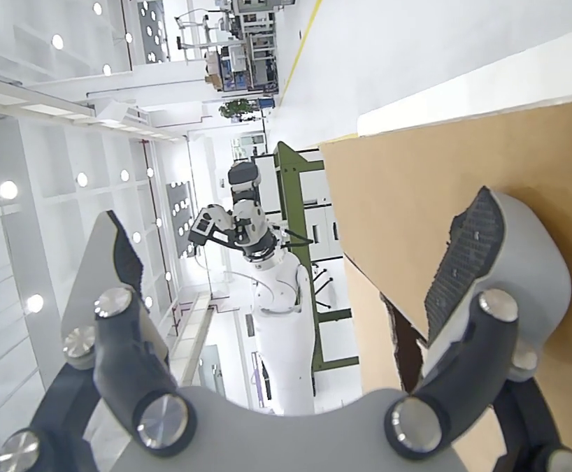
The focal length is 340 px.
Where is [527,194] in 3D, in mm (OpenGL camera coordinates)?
(66, 11, -86)

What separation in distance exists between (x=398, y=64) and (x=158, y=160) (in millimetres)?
6993

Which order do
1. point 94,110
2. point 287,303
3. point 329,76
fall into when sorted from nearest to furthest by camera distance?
point 287,303 → point 329,76 → point 94,110

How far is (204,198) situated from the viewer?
7313 millimetres

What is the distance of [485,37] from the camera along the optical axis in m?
0.92

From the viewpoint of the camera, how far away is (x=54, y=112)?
507.2cm

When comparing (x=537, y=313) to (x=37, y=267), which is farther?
(x=37, y=267)

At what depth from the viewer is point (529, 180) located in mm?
84

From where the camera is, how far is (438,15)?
112.2 centimetres

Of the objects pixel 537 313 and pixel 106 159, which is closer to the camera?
pixel 537 313

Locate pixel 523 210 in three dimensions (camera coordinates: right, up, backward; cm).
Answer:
(6.0, 0.6, -7.9)

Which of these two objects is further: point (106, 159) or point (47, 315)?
point (106, 159)

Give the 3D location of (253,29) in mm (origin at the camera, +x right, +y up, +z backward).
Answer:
(-525, 3093, -4670)

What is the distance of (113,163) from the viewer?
22.049 feet

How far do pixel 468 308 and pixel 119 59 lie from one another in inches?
314.51

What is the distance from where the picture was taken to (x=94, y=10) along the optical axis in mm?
5911

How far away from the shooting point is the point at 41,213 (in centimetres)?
494.2

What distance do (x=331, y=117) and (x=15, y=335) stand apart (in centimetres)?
494.9

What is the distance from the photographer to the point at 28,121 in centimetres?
487.0

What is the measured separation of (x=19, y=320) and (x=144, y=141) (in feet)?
14.87

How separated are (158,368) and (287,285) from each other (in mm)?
527

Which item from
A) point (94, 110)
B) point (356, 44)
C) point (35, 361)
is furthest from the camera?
point (94, 110)

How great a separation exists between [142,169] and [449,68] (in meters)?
7.51
